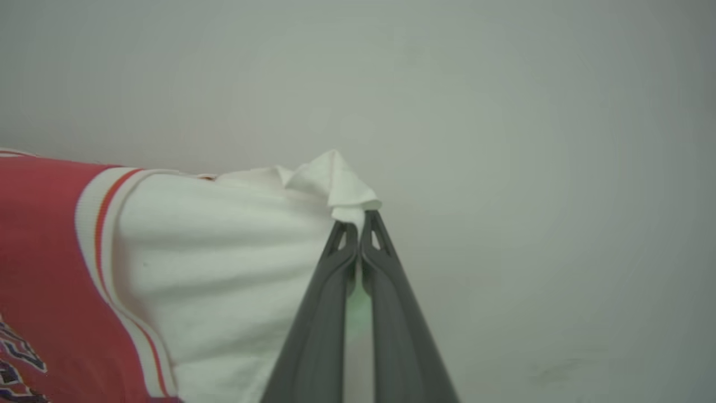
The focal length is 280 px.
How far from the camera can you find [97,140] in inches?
9.84

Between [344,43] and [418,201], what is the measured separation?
157 millimetres

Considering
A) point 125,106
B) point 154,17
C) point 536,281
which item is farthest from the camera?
point 536,281

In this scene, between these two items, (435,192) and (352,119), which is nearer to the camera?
(352,119)

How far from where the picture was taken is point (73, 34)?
215 millimetres

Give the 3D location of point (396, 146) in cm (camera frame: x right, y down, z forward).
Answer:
(3.7, -4.8, 25.3)

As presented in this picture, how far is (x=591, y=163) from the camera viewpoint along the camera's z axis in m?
0.259

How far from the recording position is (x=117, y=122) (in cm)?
24.4

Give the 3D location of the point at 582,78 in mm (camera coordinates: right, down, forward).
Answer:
(202, -107, 235)

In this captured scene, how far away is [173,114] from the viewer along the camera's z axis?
24.2 centimetres

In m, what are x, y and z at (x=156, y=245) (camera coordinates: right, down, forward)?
(-0.105, 0.025, 0.140)

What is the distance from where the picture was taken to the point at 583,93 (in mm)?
238

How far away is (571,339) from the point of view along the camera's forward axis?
349 mm

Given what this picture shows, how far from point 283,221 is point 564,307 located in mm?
374

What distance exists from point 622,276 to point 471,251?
195 millimetres

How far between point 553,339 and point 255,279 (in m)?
0.402

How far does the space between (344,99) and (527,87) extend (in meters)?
0.161

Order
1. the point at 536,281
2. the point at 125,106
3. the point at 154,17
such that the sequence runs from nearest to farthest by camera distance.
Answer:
the point at 154,17
the point at 125,106
the point at 536,281

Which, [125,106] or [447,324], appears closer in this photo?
[125,106]

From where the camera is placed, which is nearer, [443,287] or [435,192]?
[435,192]

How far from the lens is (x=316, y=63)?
227 mm

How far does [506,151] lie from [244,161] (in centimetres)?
24.8

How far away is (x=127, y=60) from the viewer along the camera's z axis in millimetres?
224
